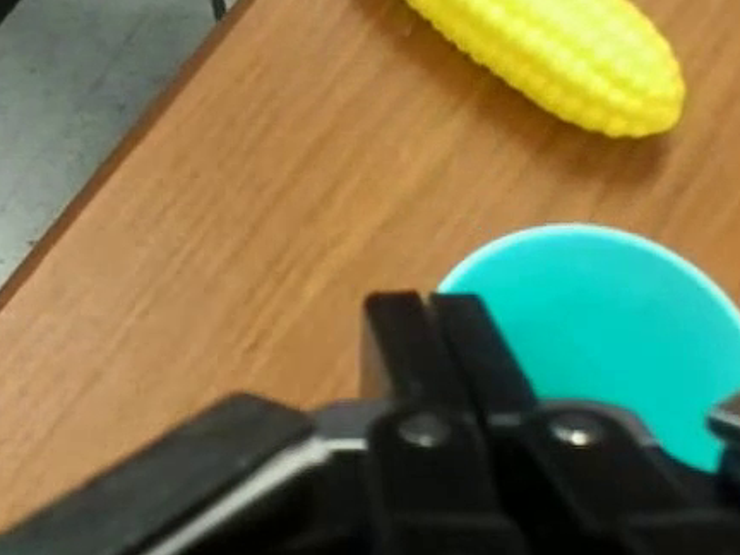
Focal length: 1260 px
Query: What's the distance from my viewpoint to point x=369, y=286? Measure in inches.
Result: 11.9
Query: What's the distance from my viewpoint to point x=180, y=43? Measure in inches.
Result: 43.3
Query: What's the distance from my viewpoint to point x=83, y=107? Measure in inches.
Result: 42.6
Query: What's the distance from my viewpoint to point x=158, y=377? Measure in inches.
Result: 11.6
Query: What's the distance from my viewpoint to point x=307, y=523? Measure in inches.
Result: 4.8
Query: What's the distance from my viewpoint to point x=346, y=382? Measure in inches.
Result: 11.7
